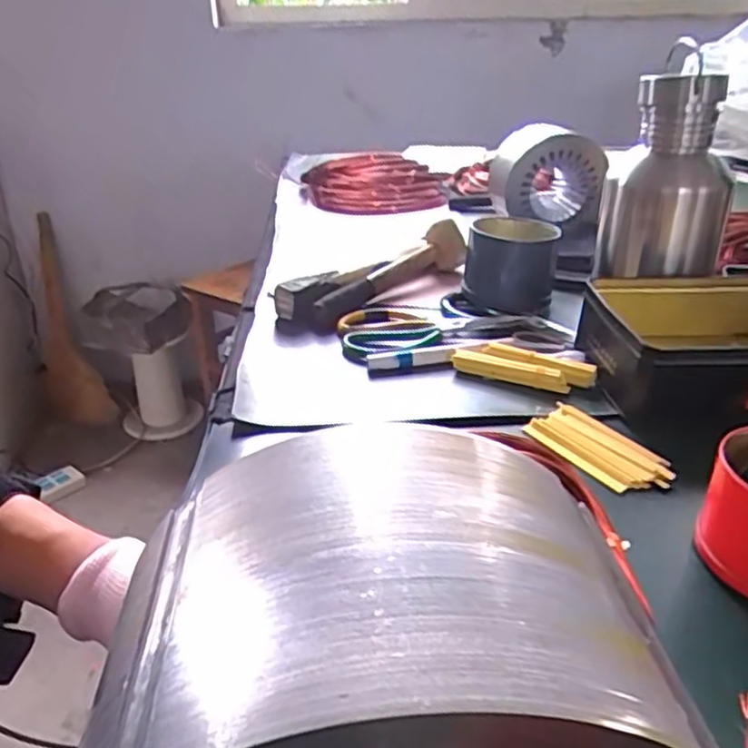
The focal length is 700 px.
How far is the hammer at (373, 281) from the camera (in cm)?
82.5
